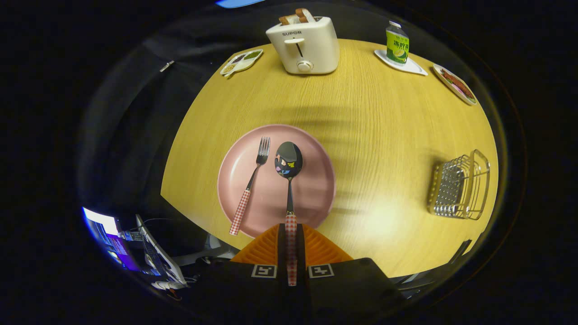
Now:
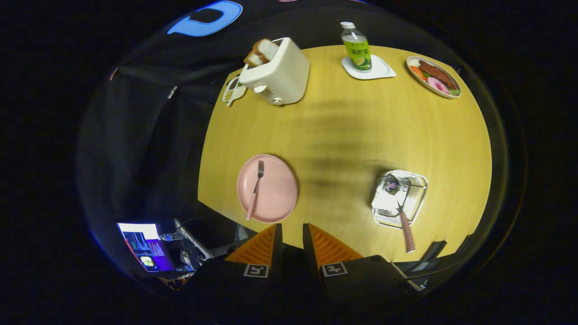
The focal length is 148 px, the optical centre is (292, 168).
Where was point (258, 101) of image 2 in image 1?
[269, 71]
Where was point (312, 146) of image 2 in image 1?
[350, 123]
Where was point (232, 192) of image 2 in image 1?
[207, 187]
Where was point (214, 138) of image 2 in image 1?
[197, 113]
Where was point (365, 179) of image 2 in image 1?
[419, 172]
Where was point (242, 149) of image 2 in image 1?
[235, 124]
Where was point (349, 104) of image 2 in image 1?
[390, 87]
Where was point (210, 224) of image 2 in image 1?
[175, 228]
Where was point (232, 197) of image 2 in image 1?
[206, 194]
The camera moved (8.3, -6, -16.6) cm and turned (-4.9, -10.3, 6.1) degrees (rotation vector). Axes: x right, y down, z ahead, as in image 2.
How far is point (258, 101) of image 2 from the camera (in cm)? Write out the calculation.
Match in image 1: (269, 71)
Lens distortion: too large to triangulate
Estimated depth ≈ 49.3 cm
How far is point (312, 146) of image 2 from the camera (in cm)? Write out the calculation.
Match in image 1: (350, 123)
Lens distortion: too large to triangulate
Estimated depth ≈ 38.0 cm
